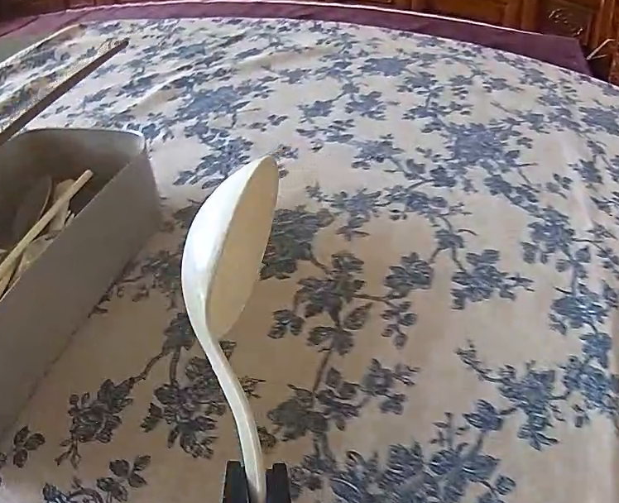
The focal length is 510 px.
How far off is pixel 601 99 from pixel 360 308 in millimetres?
454

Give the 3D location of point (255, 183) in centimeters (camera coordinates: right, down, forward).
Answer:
(-1.6, -2.0, 15.0)

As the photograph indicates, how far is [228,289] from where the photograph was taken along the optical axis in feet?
0.453

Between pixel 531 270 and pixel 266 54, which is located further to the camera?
pixel 266 54

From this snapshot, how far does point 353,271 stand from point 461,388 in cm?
8.8

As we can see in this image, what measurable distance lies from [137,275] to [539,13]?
1.180 metres

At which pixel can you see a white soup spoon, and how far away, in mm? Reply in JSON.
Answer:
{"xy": [230, 261], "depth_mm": 140}

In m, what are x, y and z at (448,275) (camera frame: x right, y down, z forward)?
(0.077, 0.011, 0.275)

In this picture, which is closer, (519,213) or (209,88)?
(519,213)

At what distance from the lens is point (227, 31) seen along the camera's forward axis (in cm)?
62.6

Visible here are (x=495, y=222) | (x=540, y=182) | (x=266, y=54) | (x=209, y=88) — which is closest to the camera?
(x=495, y=222)

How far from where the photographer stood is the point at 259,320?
0.819 feet

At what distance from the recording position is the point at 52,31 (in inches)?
29.54

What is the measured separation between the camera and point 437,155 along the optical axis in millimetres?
372

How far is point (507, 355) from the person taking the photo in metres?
0.234

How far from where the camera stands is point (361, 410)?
8.30 inches

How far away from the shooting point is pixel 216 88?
0.473 m

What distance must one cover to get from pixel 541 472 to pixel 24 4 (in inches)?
78.79
